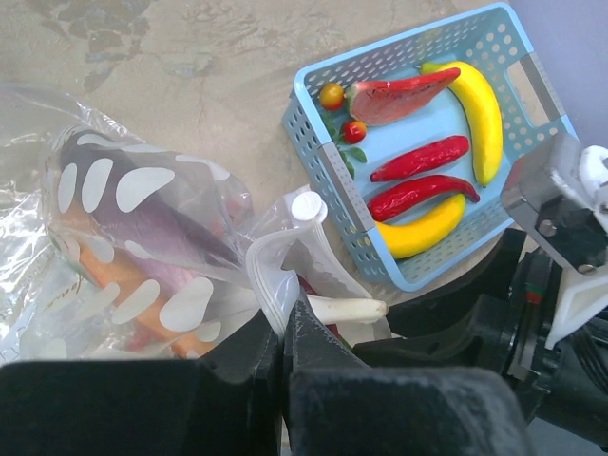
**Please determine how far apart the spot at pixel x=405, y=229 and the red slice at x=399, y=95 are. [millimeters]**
Estimated: 138 mm.

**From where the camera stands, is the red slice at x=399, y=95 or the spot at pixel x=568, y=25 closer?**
Going with the red slice at x=399, y=95.

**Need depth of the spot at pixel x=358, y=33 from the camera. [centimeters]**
Approximately 43.3 cm.

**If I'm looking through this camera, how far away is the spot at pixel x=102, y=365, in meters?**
Around 0.033 m.

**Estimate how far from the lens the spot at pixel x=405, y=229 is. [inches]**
Maybe 14.7 in.

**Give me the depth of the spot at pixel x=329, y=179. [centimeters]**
About 33.4 cm.

